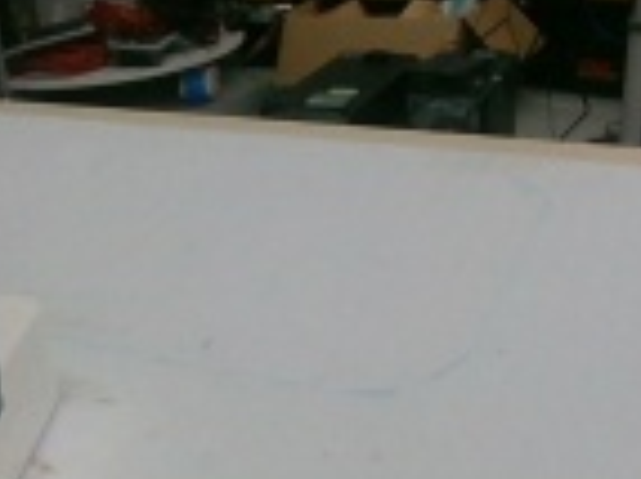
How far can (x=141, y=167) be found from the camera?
1.461 feet

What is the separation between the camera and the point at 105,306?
31.9 centimetres

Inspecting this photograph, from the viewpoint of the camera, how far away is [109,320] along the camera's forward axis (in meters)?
0.310

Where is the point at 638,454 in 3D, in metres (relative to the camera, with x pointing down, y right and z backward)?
(0.052, 0.076, -0.235)

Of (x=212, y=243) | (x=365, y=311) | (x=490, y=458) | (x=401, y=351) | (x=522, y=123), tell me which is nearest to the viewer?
(x=490, y=458)

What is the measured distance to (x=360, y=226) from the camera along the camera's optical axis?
0.369 metres

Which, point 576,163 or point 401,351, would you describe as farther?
point 576,163

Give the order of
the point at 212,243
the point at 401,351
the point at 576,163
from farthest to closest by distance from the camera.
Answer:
the point at 576,163 > the point at 212,243 > the point at 401,351

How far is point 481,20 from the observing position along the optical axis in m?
2.621

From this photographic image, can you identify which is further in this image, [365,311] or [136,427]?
[365,311]

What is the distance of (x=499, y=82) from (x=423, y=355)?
64.38 inches

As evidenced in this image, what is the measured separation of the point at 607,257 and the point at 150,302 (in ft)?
0.506

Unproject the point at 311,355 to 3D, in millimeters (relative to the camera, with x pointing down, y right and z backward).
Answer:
(34, -3, -283)

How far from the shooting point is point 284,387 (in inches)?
10.56

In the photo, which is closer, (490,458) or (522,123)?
(490,458)

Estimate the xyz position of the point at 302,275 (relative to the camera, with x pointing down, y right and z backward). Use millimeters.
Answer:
(13, -7, -333)

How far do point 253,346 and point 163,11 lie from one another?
301.6cm

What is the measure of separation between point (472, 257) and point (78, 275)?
13.8 cm

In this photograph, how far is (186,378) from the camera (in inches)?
10.84

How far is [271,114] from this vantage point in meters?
1.684

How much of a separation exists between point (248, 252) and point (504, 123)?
1677 millimetres

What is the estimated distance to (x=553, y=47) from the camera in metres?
2.821

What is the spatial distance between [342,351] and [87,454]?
0.082 meters
